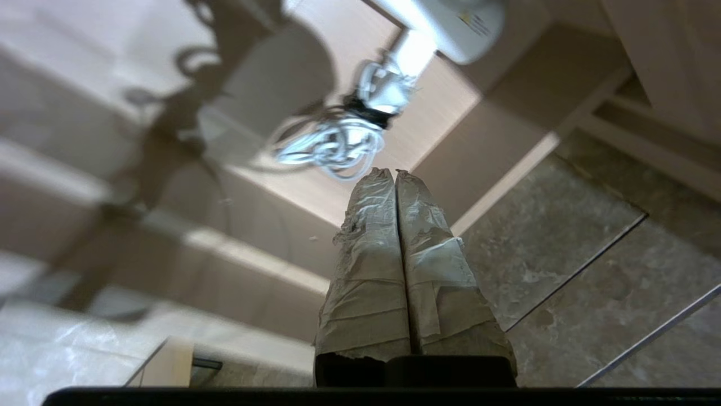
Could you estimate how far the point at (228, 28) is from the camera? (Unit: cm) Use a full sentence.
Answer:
The estimated depth of the point at (228, 28) from the camera is 34.2 centimeters.
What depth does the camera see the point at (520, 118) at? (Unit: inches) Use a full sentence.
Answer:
From the lens, the point at (520, 118) is about 15.2 inches away.
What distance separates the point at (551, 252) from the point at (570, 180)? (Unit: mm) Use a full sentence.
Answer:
As the crow flies, the point at (551, 252) to the point at (570, 180) is 92 millimeters.
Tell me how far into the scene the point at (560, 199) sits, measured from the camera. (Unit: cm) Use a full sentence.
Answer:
From the viewpoint of this photo, the point at (560, 199) is 43.2 centimeters away.
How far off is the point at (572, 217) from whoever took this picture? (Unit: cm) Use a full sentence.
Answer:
The point at (572, 217) is at a depth of 41.1 centimeters.
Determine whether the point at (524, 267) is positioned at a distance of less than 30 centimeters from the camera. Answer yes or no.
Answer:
no
